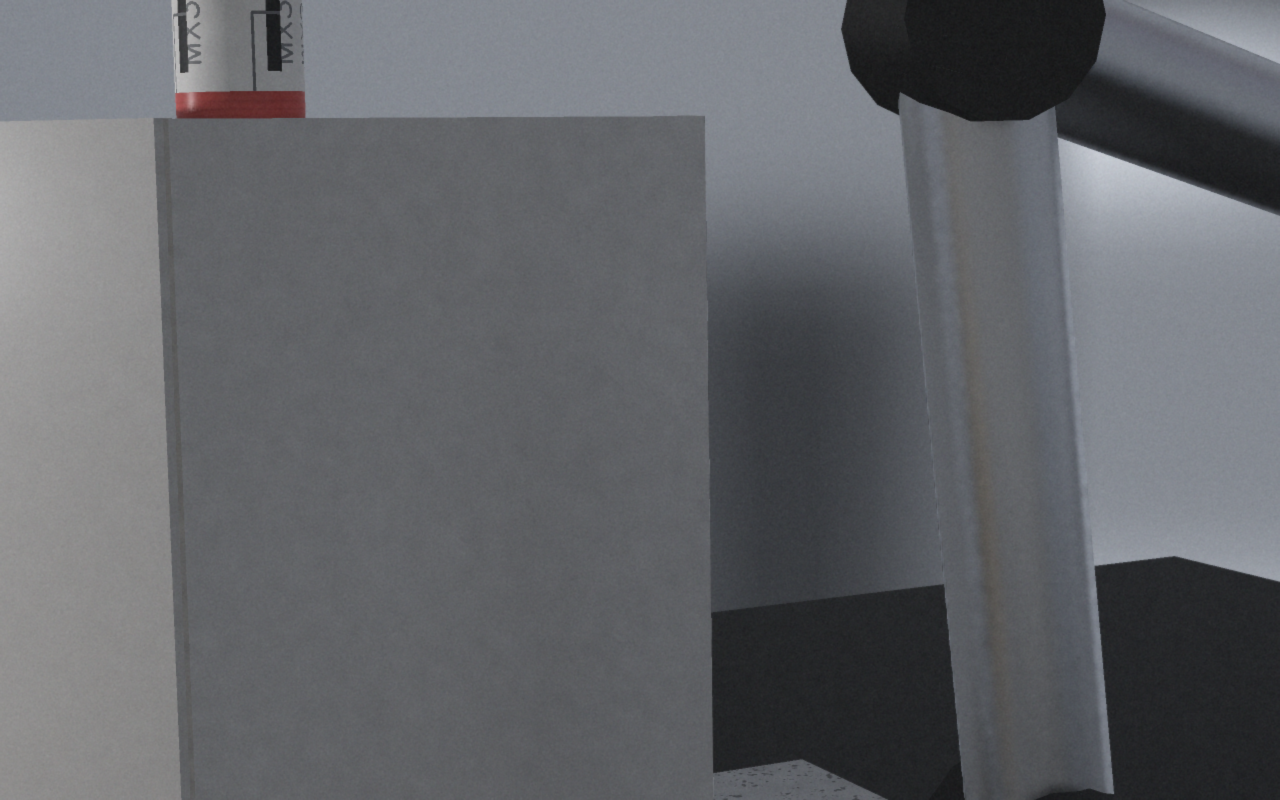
Estimate how far from the lens the spot at (51, 687) is.
Answer: 45.7 inches
Can you tell how far the spot at (716, 763) is from the camera?
Answer: 199.5 inches
How far does the camera sit from the spot at (208, 366)?
Answer: 43.9 inches
